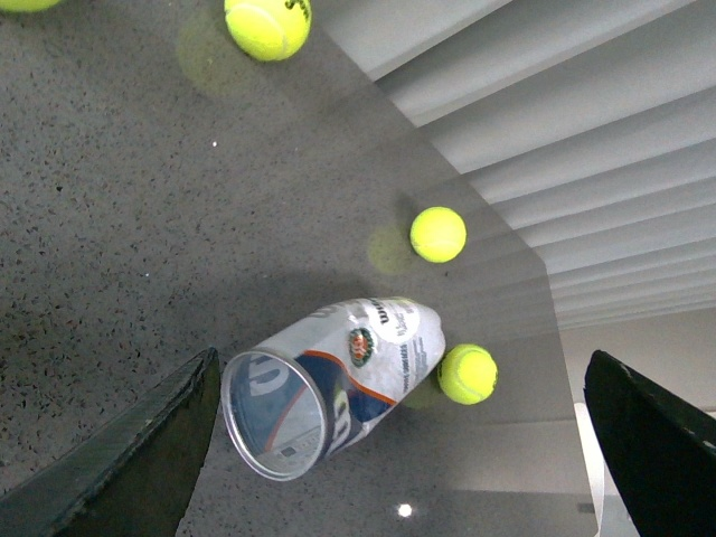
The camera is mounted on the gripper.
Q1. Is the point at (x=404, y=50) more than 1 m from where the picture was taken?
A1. No

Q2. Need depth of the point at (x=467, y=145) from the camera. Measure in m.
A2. 0.735 m

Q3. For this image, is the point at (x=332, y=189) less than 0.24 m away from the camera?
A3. No

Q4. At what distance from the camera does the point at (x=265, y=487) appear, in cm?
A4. 28.9 cm

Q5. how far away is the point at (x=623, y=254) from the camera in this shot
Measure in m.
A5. 1.173 m

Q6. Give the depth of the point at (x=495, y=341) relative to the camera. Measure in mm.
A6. 735 mm

